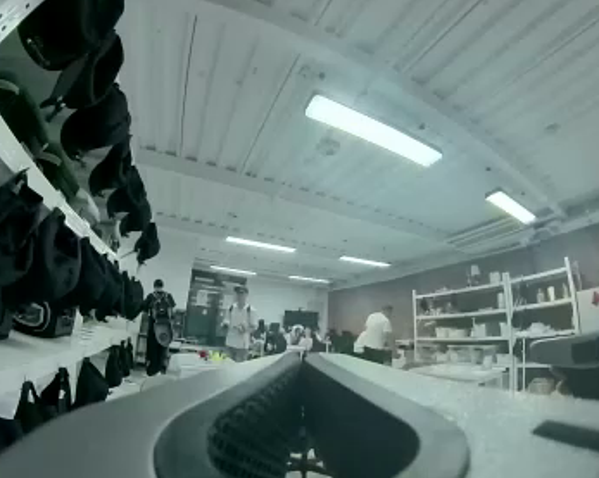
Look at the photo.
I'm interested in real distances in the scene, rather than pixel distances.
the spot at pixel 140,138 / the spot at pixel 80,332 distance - 7.0 ft.
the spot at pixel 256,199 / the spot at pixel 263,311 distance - 9.0 ft.
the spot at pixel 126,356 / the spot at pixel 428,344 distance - 16.1 ft.
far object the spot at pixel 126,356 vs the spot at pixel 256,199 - The spot at pixel 256,199.
